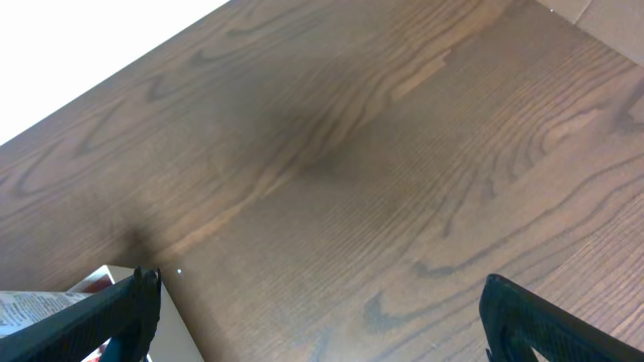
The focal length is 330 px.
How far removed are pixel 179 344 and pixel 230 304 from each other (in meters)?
0.066

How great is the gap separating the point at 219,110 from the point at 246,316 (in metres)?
0.293

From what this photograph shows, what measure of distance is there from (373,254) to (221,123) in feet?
0.940

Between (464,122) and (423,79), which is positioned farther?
(423,79)

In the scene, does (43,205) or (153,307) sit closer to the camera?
(153,307)

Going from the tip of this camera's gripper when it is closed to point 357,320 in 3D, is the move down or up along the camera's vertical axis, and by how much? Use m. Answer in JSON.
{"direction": "down", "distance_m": 0.123}

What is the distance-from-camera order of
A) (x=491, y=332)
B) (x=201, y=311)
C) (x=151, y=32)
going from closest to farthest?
(x=491, y=332), (x=201, y=311), (x=151, y=32)

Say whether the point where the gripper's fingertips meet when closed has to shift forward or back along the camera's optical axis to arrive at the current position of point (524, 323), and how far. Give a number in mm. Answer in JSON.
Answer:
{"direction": "back", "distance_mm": 19}

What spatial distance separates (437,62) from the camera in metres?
0.472

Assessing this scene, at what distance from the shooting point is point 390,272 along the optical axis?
37.8 cm

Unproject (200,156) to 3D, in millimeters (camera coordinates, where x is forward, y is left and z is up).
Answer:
(465, 169, 33)

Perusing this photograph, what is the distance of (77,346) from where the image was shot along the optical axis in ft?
0.214

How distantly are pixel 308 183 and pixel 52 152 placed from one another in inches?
16.10

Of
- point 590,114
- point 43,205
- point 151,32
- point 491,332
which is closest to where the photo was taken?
point 491,332

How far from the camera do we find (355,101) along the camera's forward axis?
0.466m

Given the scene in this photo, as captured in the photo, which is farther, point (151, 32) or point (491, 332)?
point (151, 32)

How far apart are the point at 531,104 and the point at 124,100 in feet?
1.980

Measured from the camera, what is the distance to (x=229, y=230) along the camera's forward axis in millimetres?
421

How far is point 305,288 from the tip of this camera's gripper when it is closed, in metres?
0.304

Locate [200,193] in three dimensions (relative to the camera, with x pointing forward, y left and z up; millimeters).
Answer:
(445, 161, -19)

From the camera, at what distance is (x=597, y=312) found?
0.337 meters

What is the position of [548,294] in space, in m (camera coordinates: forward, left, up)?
(0.348, -0.248, -0.124)

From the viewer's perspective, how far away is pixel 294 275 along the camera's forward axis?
391mm

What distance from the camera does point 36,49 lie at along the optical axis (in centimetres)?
46.1

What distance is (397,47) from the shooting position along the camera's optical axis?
0.491m

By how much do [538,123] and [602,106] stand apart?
0.083m

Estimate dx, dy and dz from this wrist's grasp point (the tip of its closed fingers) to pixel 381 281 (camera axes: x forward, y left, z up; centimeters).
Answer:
(28.1, -7.3, -8.2)
